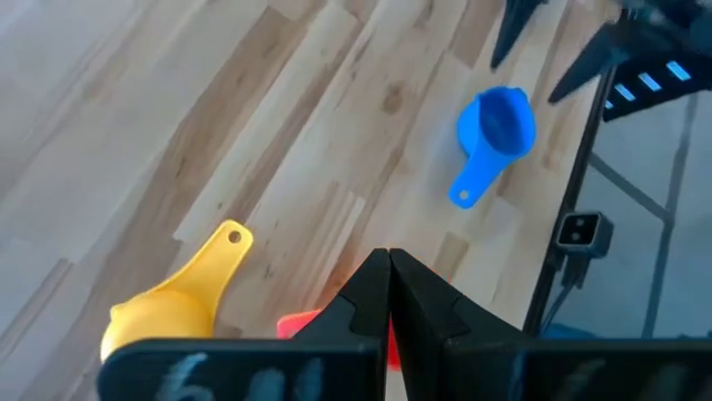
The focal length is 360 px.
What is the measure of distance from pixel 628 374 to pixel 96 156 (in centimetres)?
33.8

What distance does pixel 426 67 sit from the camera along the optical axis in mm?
401

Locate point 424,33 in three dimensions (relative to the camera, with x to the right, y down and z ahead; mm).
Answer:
(75, -192, 407)

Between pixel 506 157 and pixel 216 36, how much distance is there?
0.299 meters

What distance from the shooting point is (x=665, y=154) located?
6.772 feet

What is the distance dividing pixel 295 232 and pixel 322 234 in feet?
0.081

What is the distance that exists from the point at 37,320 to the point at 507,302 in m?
0.418

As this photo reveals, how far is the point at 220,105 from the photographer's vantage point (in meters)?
0.316

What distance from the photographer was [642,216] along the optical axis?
1920mm

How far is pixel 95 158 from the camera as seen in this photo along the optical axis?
277 millimetres

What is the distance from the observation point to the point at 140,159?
288 millimetres

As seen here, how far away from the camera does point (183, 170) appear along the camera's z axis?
0.977 feet

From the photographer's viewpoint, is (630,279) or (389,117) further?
(630,279)

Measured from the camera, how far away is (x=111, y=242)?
27.3 centimetres

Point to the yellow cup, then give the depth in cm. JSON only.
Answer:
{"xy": [167, 314], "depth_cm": 24.8}

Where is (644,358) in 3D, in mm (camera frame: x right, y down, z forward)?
(29, 15, 36)

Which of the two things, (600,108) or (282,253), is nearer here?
(282,253)

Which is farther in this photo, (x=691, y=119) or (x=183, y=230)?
(x=691, y=119)
